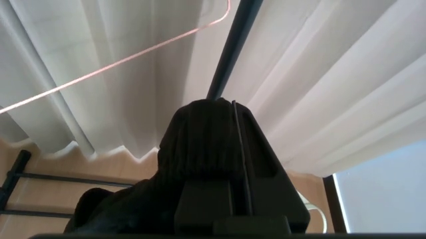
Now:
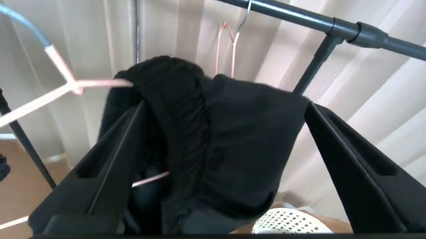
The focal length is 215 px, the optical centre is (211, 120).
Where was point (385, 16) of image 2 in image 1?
out of view
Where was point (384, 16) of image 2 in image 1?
out of view
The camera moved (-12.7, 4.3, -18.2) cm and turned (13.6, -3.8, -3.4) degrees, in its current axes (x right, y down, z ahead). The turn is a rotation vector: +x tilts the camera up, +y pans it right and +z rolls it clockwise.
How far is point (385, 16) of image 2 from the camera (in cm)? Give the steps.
Match in image 1: out of view, so can't triangulate
Depth ≈ 51.0 cm
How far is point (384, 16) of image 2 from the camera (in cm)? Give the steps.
Match in image 1: out of view, so can't triangulate
Depth ≈ 51.1 cm
